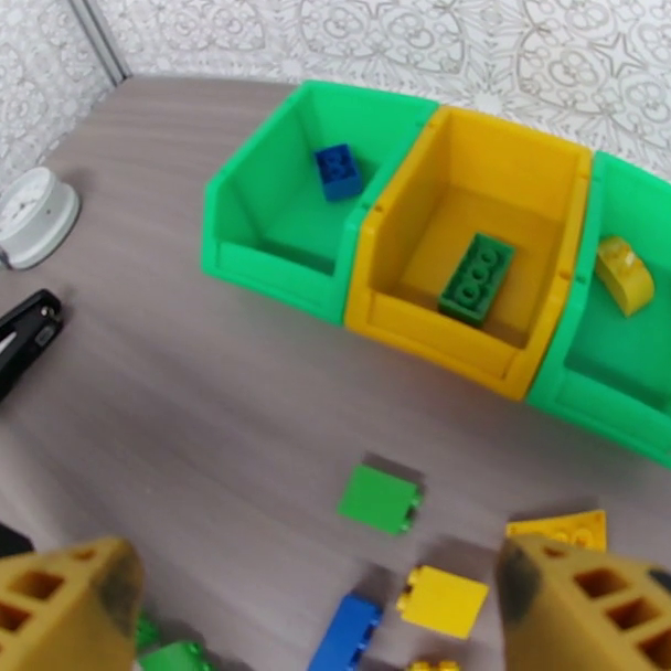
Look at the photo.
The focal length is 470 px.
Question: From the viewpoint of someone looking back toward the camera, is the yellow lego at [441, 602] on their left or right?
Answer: left

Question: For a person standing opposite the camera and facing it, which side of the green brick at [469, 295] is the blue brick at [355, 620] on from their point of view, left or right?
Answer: right

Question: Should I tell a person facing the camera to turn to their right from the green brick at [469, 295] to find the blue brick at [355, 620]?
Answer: yes

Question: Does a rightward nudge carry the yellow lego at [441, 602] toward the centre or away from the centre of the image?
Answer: away from the centre

